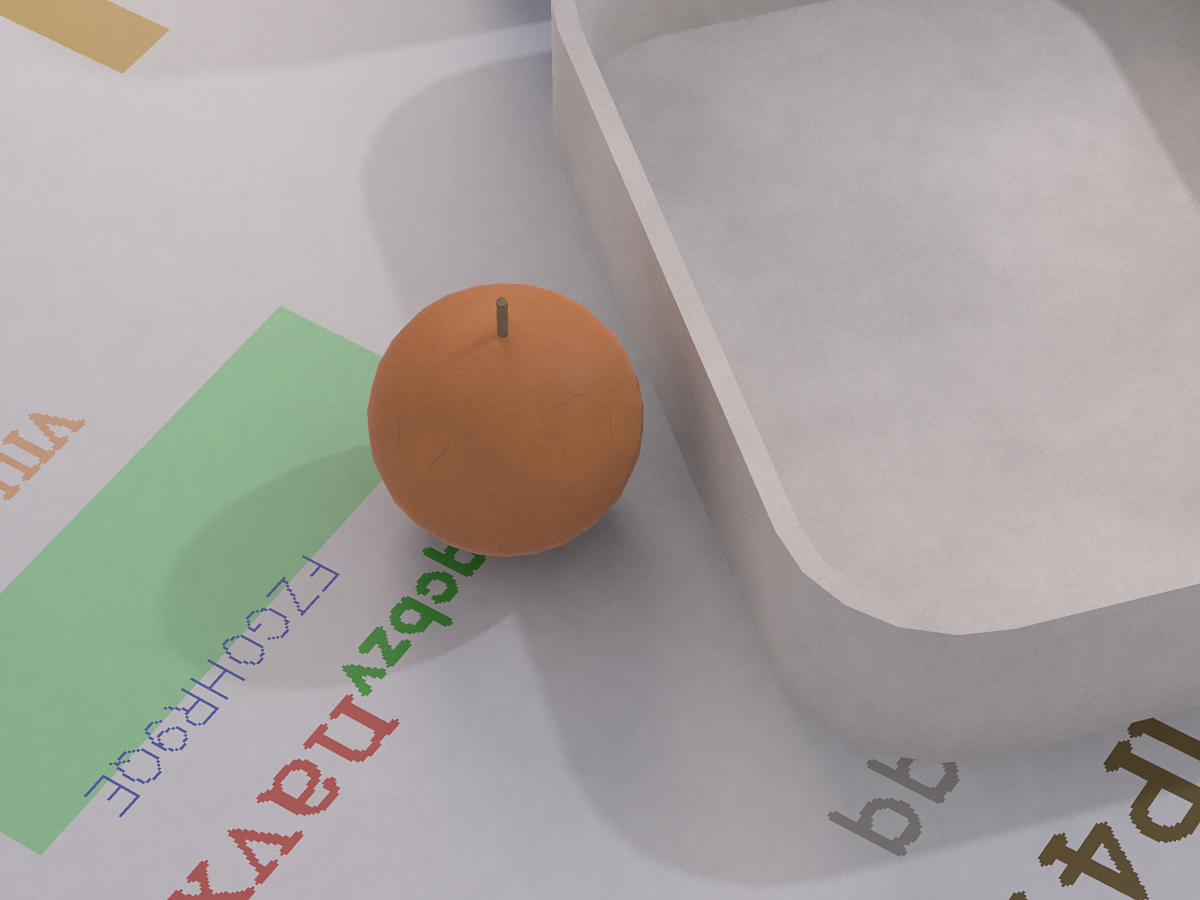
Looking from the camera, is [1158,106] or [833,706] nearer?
[833,706]

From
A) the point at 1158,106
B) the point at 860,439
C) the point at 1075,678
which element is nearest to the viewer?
the point at 1075,678

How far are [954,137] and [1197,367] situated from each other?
9.3 cm

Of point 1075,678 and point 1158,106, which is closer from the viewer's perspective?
point 1075,678

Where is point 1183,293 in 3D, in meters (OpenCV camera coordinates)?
(0.140, -0.037, 0.875)

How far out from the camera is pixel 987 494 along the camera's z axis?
0.83 metres

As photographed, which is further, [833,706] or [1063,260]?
[1063,260]

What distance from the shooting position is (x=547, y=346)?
31.22 inches

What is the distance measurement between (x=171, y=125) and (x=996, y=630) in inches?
10.85

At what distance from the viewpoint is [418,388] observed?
792 mm

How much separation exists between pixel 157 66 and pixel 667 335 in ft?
0.58

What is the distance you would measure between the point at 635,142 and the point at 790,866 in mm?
216

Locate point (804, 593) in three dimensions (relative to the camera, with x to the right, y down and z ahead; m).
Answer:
(0.043, 0.030, 0.770)

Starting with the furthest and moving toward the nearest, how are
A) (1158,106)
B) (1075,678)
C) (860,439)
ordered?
(1158,106) → (860,439) → (1075,678)

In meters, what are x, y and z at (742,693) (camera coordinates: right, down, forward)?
(0.031, 0.053, 0.801)

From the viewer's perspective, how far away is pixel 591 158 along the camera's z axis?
34.25 inches

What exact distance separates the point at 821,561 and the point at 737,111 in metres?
0.18

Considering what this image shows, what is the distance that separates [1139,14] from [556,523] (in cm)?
24.1

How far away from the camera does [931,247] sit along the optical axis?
0.89 m

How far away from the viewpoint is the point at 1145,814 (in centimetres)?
78.0

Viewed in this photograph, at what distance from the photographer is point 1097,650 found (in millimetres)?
771

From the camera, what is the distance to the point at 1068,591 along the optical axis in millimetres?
816

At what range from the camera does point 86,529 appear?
2.728 feet
